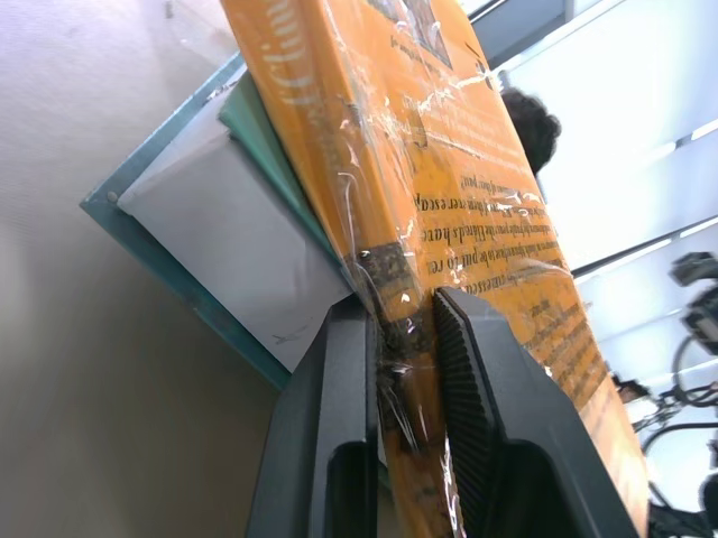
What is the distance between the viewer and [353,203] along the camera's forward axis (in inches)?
3.41

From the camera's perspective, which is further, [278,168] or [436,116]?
[436,116]

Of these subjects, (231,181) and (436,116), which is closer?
(231,181)

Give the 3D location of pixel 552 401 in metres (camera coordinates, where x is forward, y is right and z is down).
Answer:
(0.066, 0.029, 0.020)

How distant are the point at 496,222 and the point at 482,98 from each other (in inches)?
2.77

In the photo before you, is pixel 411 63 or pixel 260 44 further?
pixel 411 63

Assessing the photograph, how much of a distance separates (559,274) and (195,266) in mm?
154

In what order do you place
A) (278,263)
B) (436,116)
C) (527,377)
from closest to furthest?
(527,377) < (278,263) < (436,116)

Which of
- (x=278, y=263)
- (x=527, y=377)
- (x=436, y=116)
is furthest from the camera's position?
(x=436, y=116)

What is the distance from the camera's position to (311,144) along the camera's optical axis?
90 millimetres

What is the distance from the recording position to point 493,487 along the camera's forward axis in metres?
0.063

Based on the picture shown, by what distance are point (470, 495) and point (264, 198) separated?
0.065m

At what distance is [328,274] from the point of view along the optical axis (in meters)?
0.098

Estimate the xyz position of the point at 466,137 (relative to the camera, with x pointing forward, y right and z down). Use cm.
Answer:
(15.4, 3.7, -4.7)

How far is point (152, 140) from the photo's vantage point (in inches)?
4.02

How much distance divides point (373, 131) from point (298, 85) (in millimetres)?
17

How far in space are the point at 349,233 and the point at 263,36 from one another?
0.042 metres

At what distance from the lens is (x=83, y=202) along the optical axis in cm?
8.8

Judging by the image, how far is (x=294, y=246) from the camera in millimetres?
95

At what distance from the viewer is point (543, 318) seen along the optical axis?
15.9 cm

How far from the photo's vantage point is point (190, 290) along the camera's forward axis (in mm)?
101

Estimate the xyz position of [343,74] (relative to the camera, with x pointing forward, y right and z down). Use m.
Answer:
(0.084, -0.003, -0.037)

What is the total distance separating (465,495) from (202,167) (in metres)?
0.075
